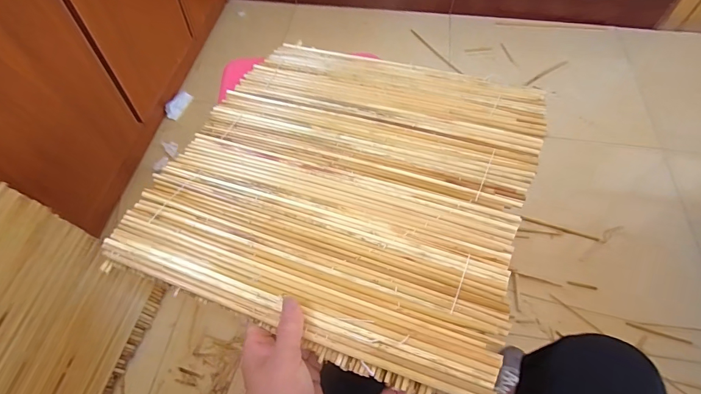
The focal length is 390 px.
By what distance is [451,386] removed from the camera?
30.6 centimetres

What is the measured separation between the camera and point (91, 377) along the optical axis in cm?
68.8

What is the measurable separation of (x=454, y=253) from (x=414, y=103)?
0.228 meters

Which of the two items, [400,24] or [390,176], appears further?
[400,24]

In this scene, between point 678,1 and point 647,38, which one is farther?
point 647,38

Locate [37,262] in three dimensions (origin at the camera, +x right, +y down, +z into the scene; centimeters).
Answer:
(-52.4, 10.9, 61.8)

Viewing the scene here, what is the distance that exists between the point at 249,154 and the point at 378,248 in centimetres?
20.3

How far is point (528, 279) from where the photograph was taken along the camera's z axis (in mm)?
909

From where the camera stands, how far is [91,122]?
0.822 metres

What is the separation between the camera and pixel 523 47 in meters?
1.378

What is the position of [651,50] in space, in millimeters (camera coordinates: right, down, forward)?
(1242, -603, 1673)

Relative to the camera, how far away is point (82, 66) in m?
0.794

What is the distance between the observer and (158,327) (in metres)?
0.814

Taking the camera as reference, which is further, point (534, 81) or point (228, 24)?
point (228, 24)

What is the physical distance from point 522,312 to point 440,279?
0.609 metres

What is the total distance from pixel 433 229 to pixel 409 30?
125.6 centimetres

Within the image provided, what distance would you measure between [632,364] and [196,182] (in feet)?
1.582

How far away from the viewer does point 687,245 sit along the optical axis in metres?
0.993

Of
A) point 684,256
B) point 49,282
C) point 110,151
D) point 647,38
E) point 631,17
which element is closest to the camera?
point 49,282

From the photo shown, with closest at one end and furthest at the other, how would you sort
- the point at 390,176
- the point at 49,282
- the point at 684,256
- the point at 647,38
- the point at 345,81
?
the point at 390,176, the point at 345,81, the point at 49,282, the point at 684,256, the point at 647,38

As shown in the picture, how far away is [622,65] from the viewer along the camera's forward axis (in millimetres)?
1308

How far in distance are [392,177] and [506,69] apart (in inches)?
42.04

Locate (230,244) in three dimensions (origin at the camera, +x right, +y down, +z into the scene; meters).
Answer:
(-0.123, 0.049, 0.388)
